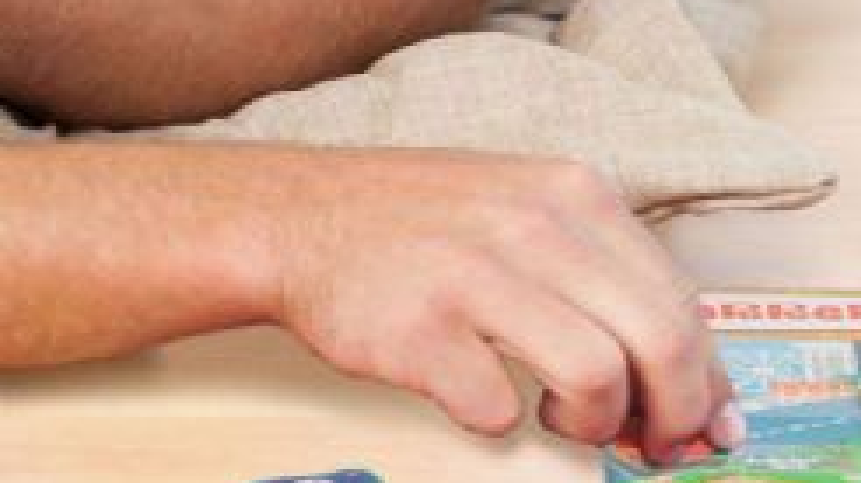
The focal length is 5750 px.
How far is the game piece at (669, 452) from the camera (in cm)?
143.6
